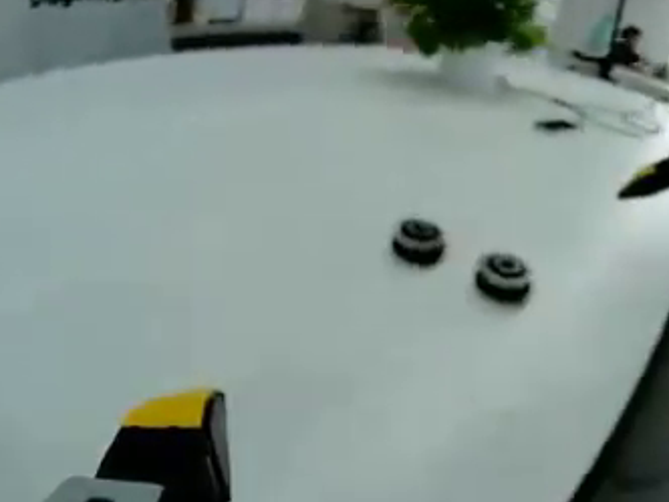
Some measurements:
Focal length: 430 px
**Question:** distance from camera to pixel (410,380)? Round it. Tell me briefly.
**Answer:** About 0.23 meters.

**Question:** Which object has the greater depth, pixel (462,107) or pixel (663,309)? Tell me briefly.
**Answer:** The more distant is pixel (462,107).

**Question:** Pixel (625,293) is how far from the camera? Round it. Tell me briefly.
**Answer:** That's 0.27 meters.

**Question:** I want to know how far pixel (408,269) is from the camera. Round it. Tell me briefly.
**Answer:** Roughly 0.31 meters from the viewpoint.

